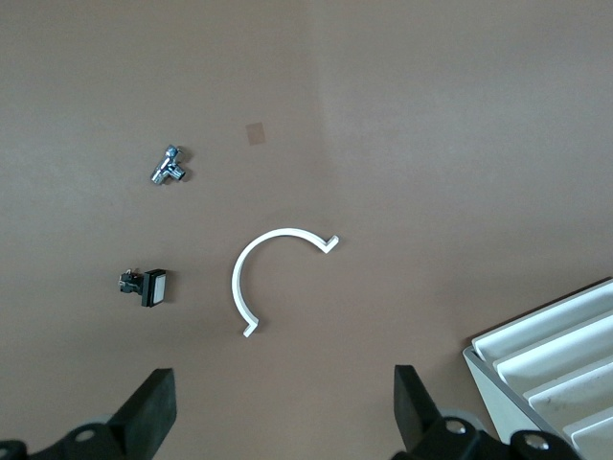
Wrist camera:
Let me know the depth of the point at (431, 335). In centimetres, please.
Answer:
57.5 cm
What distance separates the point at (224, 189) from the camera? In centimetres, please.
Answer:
54.5 cm
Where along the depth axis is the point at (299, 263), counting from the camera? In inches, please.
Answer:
22.0 in
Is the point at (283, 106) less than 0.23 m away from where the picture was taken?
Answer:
no
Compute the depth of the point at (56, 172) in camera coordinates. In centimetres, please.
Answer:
53.7 cm
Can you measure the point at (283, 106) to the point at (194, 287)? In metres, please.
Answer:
0.298 m
